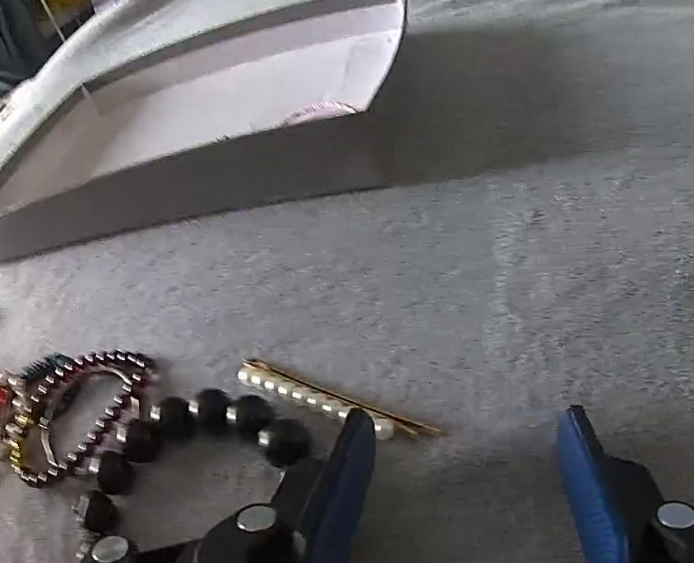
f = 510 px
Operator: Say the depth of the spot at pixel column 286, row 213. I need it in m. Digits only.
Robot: 0.218
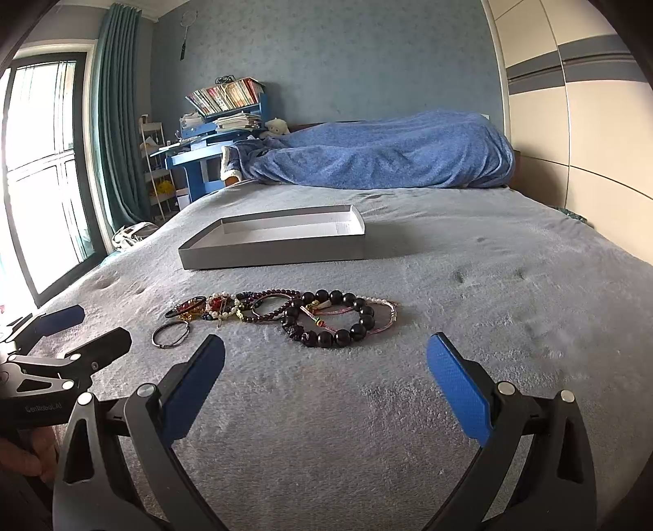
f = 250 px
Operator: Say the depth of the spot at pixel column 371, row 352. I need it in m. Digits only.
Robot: 0.194
